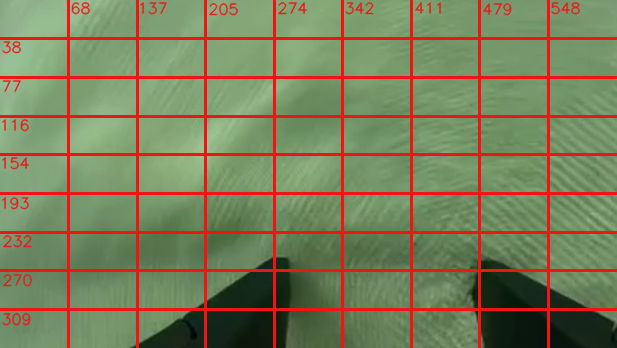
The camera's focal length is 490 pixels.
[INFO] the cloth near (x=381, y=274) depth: 10cm
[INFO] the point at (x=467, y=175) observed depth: 10cm
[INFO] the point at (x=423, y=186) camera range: 10cm
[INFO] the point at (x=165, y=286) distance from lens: 11cm
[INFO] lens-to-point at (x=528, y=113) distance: 10cm
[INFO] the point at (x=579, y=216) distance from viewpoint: 9cm
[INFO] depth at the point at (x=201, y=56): 11cm
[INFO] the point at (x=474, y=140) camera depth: 10cm
